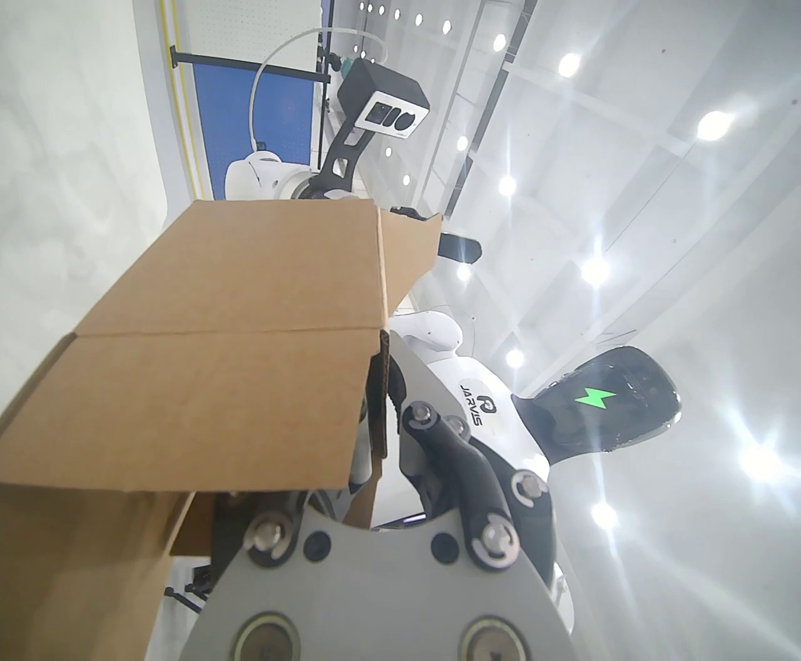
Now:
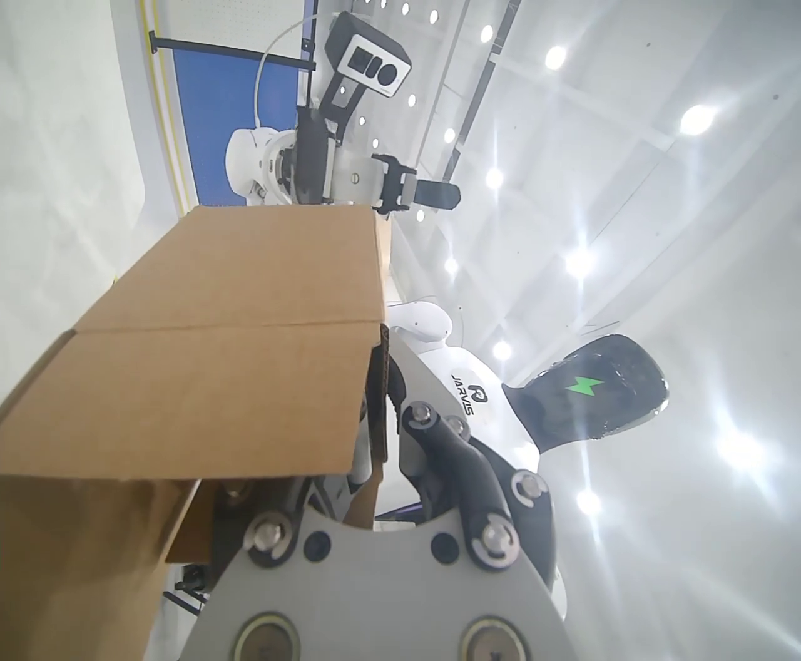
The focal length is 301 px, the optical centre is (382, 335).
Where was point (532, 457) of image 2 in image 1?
[542, 468]
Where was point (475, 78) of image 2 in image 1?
[488, 87]
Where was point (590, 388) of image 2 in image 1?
[601, 400]
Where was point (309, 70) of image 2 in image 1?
[324, 82]
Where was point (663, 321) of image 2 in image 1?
[681, 330]
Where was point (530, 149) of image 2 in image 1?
[544, 156]
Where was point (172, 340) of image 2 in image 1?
moved
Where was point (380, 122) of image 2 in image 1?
hidden
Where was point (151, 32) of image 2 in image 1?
[172, 47]
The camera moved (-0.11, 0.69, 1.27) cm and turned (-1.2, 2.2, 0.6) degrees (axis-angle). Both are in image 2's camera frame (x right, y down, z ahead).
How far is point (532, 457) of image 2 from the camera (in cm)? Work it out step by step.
Match in image 1: (542, 468)
Lens distortion: small
Corrected for the turn = (542, 468) rotated by (1.2, -2.2, -0.6) degrees = (527, 456)
Parallax in x = 527 - 532 = -5 px, too small to triangulate
Depth: about 49.5 cm
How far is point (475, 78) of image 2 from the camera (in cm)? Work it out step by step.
Match in image 1: (488, 87)
Lens distortion: too large to triangulate
Depth: about 458.6 cm
